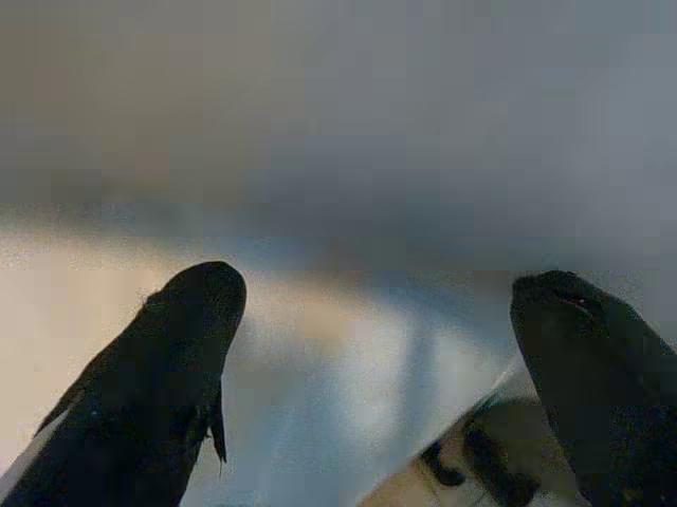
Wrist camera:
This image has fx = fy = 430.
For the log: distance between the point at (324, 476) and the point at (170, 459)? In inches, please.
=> 4.7
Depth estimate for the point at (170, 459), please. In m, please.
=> 0.066
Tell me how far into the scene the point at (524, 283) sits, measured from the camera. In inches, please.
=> 3.9
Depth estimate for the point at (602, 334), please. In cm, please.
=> 7.1
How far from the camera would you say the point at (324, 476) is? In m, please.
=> 0.171
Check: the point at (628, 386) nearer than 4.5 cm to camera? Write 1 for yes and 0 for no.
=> 0
